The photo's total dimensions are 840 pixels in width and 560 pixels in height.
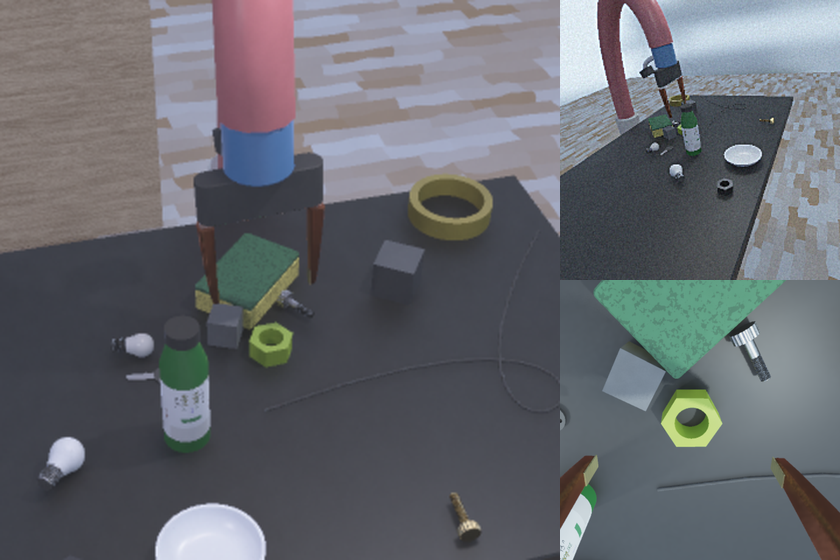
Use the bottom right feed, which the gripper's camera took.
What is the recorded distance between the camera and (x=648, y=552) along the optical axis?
0.874 ft

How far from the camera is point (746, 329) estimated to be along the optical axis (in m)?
0.17

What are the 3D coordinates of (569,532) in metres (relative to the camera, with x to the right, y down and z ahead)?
(-0.094, 0.081, 0.181)

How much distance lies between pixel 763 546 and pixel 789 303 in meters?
0.23

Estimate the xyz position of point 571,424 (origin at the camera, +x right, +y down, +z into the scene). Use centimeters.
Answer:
(-10.2, 0.4, 20.1)

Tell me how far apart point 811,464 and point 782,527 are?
78 mm

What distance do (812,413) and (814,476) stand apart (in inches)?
2.42

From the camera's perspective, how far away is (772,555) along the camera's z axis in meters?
0.28

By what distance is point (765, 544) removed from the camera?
0.896 ft

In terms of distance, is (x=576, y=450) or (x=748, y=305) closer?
(x=748, y=305)

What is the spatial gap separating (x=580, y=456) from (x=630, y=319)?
0.13m

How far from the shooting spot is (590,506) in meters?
0.21

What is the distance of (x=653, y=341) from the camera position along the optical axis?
0.488 ft

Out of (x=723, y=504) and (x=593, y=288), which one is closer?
(x=593, y=288)

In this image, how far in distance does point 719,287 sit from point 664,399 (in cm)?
8.9

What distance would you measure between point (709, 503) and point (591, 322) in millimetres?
183

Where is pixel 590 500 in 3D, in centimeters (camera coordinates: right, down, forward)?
(-9.5, 6.9, 21.8)

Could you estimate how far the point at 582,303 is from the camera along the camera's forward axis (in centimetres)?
16.6

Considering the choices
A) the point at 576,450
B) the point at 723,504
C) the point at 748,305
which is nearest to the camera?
the point at 748,305

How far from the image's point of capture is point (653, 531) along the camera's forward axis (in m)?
0.25

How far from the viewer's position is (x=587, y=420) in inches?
7.88

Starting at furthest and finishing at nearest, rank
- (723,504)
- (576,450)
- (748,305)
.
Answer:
(723,504)
(576,450)
(748,305)
